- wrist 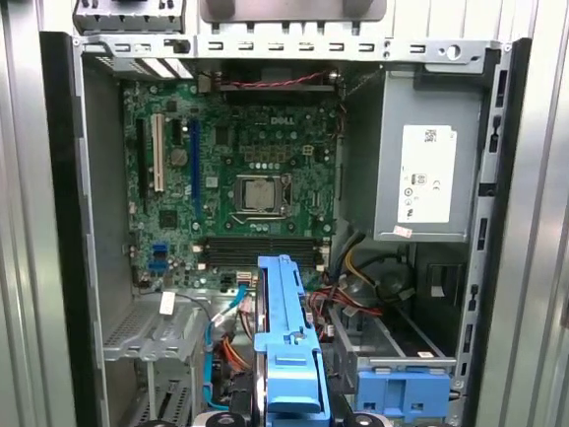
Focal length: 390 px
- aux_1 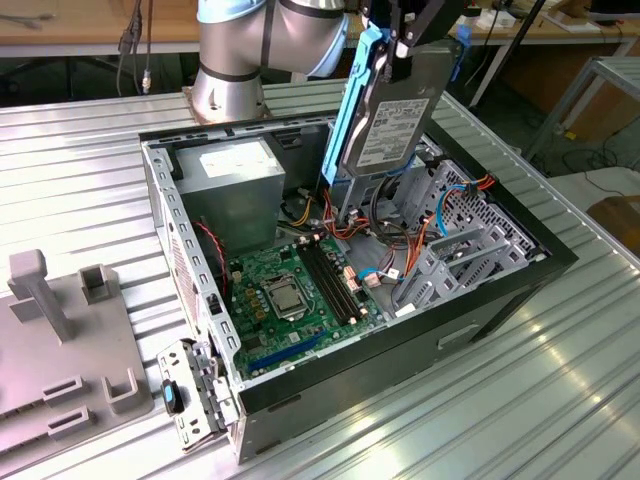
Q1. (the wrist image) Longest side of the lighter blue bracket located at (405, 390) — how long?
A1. approximately 82 mm

